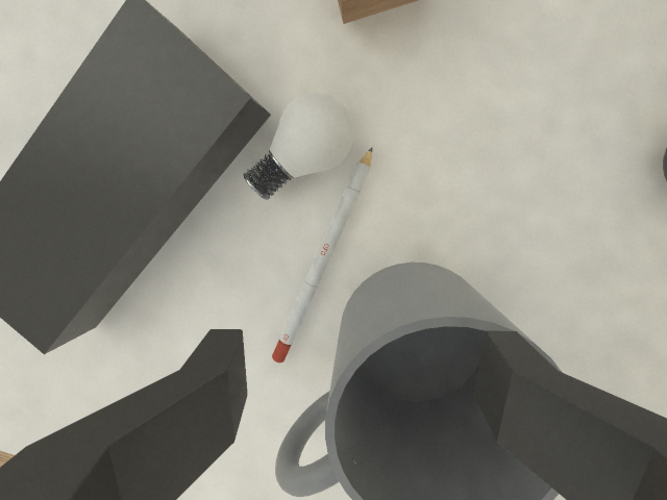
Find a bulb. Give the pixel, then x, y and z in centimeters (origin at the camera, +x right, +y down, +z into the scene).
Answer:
[303,143], at (-1.2, -4.4, 15.7)

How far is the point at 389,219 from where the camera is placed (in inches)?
7.53

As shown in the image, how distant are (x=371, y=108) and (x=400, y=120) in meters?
0.015

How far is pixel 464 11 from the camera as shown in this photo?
0.173 m

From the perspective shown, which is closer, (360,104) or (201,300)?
(360,104)

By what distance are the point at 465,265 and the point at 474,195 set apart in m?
0.035

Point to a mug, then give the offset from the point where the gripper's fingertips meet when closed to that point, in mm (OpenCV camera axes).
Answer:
(409, 398), offset (32, 49, 101)

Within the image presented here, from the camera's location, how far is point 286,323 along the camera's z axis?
20.4 centimetres

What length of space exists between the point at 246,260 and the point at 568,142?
0.168m

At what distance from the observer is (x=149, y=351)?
0.213 m

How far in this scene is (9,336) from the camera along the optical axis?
0.716 ft

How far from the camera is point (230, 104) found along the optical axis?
0.153 meters

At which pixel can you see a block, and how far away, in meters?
[114, 173], 0.162 meters

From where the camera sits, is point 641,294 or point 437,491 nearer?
point 437,491

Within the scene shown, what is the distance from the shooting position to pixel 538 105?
17.7 cm

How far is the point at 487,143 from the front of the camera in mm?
182

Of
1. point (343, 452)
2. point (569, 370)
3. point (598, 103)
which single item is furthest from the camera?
point (569, 370)

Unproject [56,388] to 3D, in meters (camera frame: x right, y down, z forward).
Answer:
(-0.162, 0.081, 0.222)

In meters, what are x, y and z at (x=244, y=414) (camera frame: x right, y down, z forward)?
(-0.051, 0.093, 0.215)

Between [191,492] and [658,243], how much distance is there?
287 millimetres
